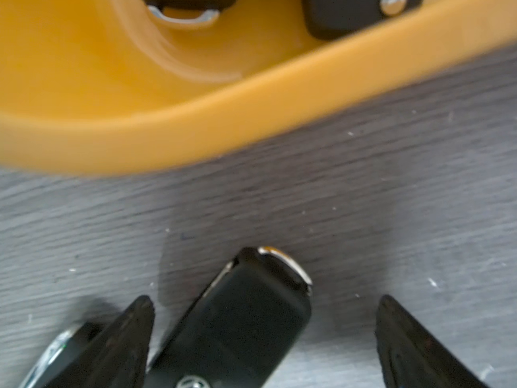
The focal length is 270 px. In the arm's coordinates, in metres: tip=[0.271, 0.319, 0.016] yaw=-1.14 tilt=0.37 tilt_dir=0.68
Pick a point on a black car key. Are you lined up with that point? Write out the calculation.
Black car key: pixel (244, 327)
Spot straight below the gripper: (274, 307)
Offset right in the image ≈ -0.007 m
Offset up in the image ≈ 0.003 m
Image right, in the arm's axes = (cos(yaw), sin(yaw)) = (cos(-1.14), sin(-1.14)) = (0.418, -0.909)
Image up, in the arm's axes = (-sin(yaw), cos(yaw)) = (0.909, 0.418)
Move = offset right * image right + offset up * image up = -0.007 * (0.418, -0.909) + 0.003 * (0.909, 0.418) = (0.000, 0.008) m
Goal = tip + move = (0.271, 0.319) + (0.000, 0.008) = (0.271, 0.327) m
Length of the move = sqrt(0.000^2 + 0.008^2) = 0.008 m
Lined up (within 0.02 m)? 0.008 < 0.02, so yes
